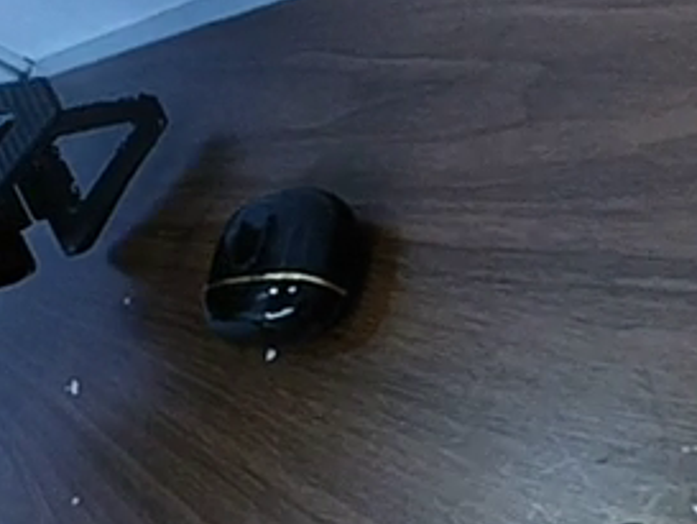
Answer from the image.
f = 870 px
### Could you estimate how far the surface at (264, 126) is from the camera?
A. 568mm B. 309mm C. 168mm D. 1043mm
B.

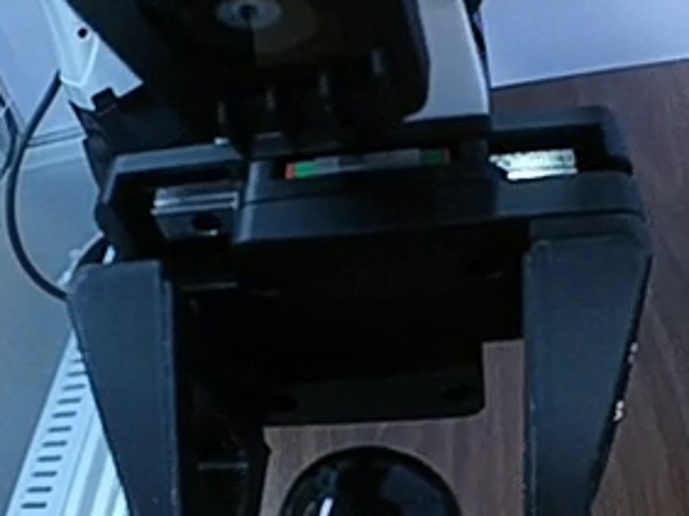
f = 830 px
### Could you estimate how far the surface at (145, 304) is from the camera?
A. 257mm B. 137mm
B.

